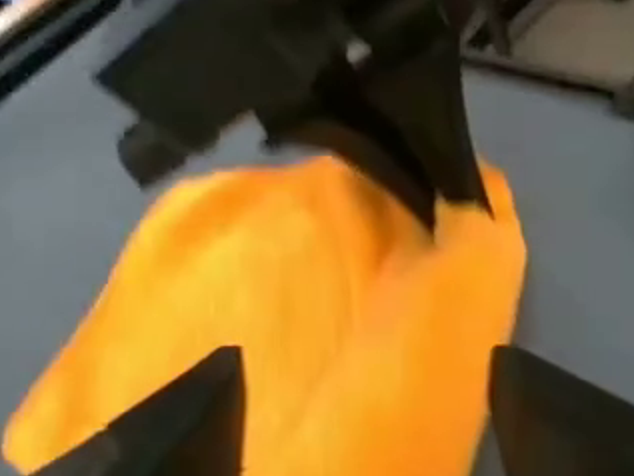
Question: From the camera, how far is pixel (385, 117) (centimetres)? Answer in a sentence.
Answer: Pixel (385, 117) appears at a camera distance of 21.1 cm.

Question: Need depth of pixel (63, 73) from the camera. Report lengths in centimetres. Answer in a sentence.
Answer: Pixel (63, 73) sits 48.1 cm from the camera.

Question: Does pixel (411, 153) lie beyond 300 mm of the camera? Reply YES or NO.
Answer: NO

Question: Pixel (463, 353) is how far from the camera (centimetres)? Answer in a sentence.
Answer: Pixel (463, 353) appears at a camera distance of 19.2 cm.

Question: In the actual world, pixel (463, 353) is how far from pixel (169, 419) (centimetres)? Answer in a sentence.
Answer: distance from pixel (463, 353) to pixel (169, 419) is roughly 13.1 cm

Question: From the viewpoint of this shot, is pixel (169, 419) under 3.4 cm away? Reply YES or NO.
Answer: NO

